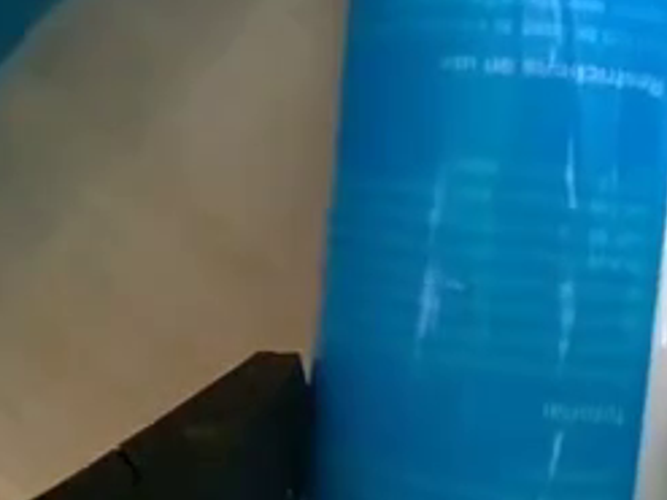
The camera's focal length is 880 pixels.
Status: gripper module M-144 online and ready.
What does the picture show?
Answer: A close-up of a shiny blue item with faint upside-down print, next to a dark angular part and a blurry tan surface.
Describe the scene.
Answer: A glossy blue object with pale, upside-down lettering fills much of the right side. A dark, angular piece, likely part of the gripper, sits at the bottom beside it. The background on the left is a blurry tan or brownish surface.
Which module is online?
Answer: Module M-144 is online.
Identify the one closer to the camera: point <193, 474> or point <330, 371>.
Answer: Point <193, 474>
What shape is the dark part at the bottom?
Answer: It is angular, with a slanted top edge.
